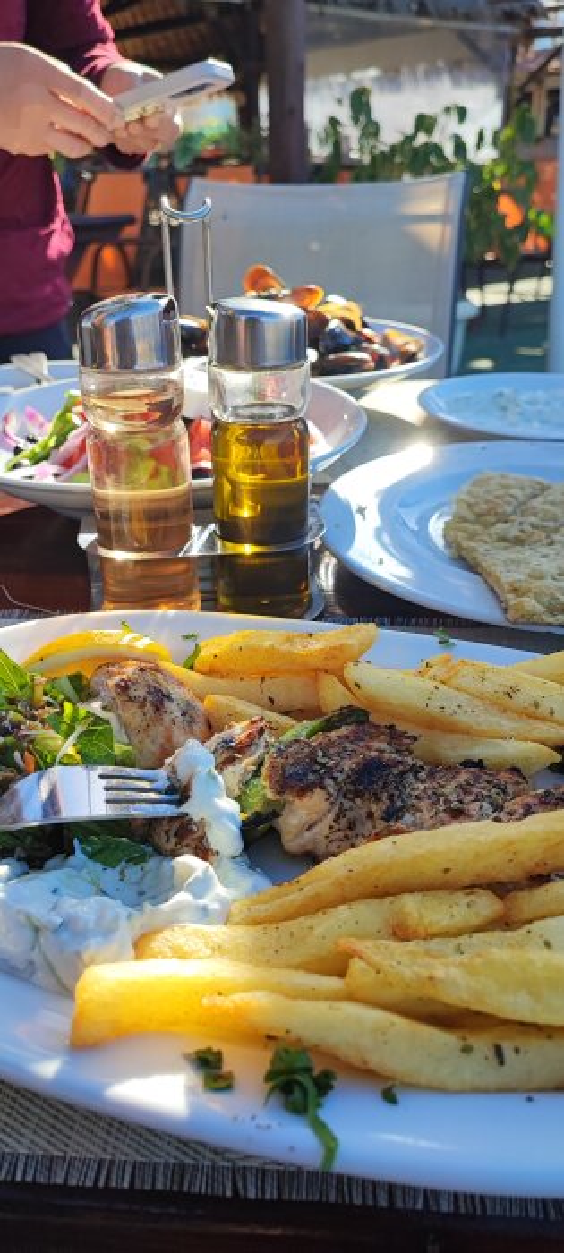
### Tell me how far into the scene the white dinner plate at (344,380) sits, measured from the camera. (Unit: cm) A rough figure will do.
Roughly 115 centimeters from the viewpoint.

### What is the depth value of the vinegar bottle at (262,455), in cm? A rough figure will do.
Somewhere near 78 centimeters.

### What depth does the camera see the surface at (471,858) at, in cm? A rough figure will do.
57 centimeters from the camera.

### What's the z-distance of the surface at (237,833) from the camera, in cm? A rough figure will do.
Close to 61 centimeters.

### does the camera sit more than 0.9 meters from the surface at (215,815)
no

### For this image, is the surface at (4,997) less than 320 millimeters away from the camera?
no

